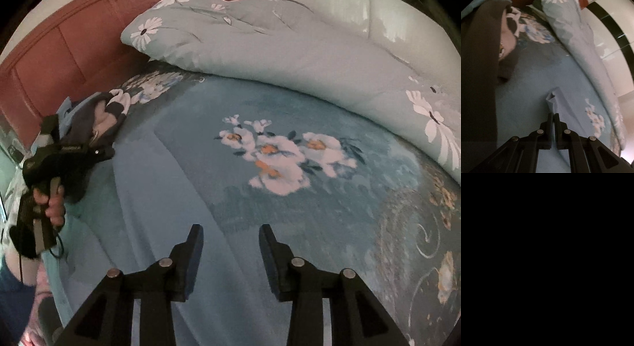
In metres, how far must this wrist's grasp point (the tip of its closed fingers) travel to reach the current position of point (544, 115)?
0.032

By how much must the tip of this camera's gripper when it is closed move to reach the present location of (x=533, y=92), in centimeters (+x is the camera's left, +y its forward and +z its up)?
(3.3, 3.6, 3.5)

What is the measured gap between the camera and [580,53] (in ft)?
1.163

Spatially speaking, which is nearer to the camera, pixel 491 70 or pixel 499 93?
pixel 491 70

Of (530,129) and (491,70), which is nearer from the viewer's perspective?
(491,70)

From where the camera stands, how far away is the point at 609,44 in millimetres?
1031

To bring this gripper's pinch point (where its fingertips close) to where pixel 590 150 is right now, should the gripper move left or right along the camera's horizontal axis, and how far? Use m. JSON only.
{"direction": "right", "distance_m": 0.029}

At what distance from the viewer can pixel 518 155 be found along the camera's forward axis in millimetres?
48

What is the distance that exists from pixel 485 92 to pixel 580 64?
40.0cm

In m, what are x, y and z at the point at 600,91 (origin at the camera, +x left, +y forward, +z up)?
(-0.297, 0.392, -0.026)

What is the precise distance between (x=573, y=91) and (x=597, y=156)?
230 millimetres

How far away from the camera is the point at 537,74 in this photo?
0.192 metres

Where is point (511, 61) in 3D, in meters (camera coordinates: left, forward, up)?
(0.064, 0.133, 0.046)

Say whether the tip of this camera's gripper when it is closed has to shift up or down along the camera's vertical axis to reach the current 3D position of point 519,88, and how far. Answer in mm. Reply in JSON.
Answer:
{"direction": "up", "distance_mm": 42}

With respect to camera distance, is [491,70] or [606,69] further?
[606,69]

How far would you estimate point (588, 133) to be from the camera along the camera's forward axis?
0.722ft

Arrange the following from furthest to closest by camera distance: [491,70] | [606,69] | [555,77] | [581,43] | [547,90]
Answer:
[606,69] → [581,43] → [555,77] → [547,90] → [491,70]

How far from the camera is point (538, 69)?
199 mm

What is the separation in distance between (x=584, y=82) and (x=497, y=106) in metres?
0.344

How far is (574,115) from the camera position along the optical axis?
0.692 ft

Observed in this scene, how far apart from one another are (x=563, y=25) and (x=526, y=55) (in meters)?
0.275

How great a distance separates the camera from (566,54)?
0.345m

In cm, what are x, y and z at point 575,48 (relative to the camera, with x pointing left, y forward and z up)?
(-13.1, 34.9, 18.5)

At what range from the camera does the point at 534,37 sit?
257 millimetres

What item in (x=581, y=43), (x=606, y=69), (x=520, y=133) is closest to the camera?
(x=520, y=133)

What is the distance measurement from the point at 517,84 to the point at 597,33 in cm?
161.1

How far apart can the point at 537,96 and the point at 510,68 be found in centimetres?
7.7
